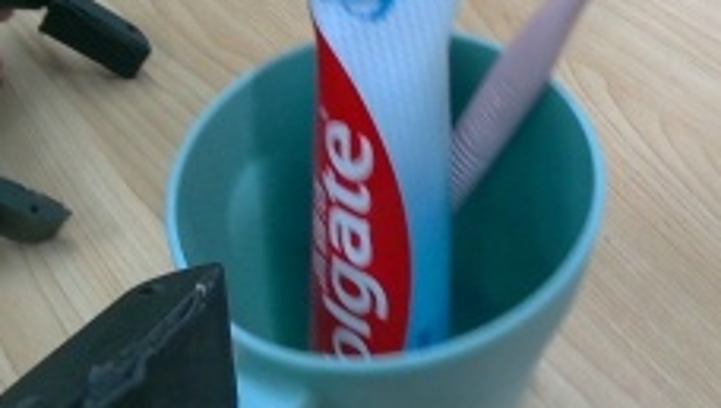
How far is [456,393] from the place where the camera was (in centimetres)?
12.9

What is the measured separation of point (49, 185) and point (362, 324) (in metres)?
0.19

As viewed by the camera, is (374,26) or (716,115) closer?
(374,26)

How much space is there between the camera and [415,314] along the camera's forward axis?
152 millimetres

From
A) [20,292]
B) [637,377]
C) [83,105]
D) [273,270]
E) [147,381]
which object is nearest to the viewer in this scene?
[147,381]

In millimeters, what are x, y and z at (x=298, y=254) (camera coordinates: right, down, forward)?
(-16, 14, 187)

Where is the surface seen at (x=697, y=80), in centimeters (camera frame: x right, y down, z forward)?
(14.5, -5.4, 28.2)

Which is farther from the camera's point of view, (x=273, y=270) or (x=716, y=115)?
(x=716, y=115)

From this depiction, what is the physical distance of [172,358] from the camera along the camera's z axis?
0.254 feet

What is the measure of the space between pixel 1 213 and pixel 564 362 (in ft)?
0.64

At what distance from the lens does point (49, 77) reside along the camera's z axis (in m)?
0.34

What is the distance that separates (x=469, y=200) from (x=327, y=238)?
0.181 feet

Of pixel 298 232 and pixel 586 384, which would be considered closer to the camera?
pixel 298 232

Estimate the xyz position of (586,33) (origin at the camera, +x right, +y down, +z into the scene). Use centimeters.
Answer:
(10.4, -7.8, 30.9)

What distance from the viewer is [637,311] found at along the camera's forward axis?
21.9cm

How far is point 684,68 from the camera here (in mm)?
288

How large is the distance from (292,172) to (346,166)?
0.05 m

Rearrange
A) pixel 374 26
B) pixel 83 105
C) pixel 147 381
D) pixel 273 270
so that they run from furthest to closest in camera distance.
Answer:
pixel 83 105, pixel 273 270, pixel 374 26, pixel 147 381

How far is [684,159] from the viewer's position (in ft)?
0.84

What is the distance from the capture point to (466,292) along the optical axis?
204 mm

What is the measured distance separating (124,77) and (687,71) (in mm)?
247

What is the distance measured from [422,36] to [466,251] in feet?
0.28

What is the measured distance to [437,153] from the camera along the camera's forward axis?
0.14 m
